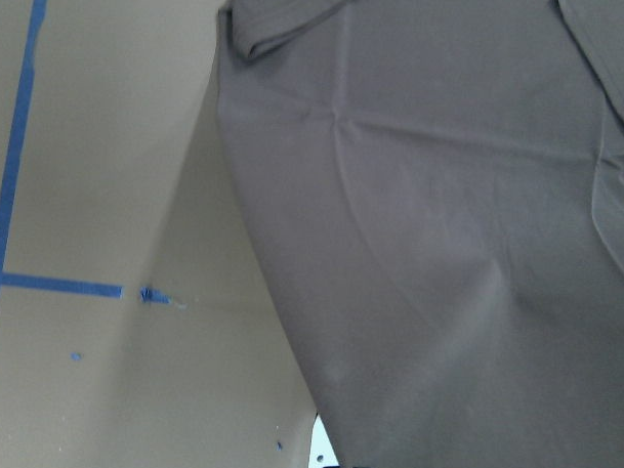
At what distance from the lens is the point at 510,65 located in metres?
0.448

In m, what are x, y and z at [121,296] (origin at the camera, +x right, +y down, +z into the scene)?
(-0.150, 0.049, 0.376)

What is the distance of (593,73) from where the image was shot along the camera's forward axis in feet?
1.540

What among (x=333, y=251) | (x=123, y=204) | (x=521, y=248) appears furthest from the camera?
(x=521, y=248)

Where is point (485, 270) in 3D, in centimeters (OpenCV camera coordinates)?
(14.2, 3.0, 39.1)

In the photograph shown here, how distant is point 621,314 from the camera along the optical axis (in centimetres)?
41.3

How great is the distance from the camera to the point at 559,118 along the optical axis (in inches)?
17.80

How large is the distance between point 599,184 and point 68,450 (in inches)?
20.27

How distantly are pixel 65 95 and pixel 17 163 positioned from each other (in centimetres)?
6.2

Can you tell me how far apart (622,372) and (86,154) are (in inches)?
18.61

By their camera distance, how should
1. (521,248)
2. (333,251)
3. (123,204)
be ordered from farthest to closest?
(521,248) > (123,204) > (333,251)

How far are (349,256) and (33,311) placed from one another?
243 mm

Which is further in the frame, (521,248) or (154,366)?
(521,248)

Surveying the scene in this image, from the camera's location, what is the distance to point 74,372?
36.7 cm

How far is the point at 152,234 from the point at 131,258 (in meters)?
0.025

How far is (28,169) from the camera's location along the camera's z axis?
0.360 meters

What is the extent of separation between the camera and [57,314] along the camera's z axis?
0.364 m

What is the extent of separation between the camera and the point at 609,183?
452 millimetres

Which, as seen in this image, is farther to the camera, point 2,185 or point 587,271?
point 587,271

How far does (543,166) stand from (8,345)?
1.544 ft

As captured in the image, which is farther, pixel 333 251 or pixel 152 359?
pixel 152 359

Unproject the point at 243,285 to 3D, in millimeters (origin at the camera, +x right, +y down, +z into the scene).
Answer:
(-57, 43, 397)

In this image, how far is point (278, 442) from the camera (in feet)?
1.328
